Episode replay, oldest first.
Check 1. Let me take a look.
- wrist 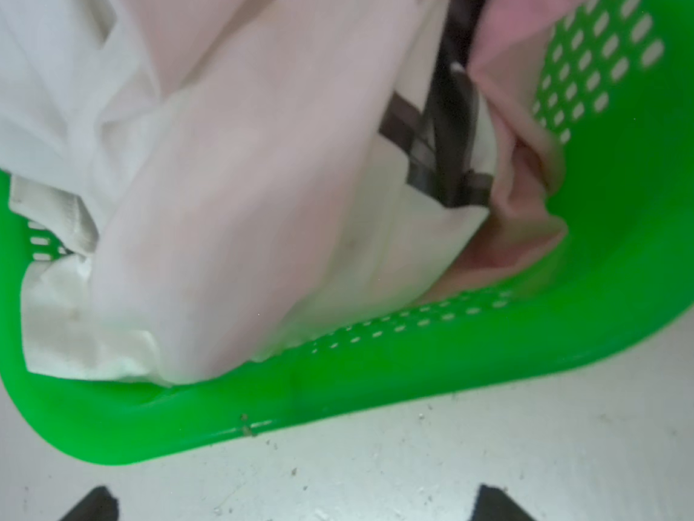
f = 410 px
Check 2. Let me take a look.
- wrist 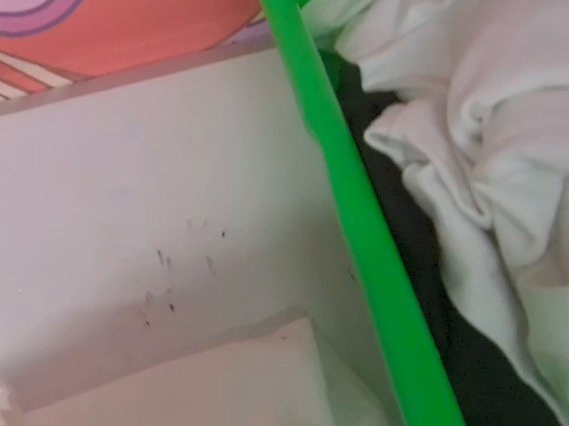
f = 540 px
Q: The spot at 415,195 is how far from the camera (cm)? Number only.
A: 22.9
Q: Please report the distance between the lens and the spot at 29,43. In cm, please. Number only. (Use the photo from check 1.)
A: 9.7
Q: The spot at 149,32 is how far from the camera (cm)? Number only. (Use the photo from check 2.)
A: 42.6
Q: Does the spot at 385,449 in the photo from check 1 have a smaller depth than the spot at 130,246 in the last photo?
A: yes
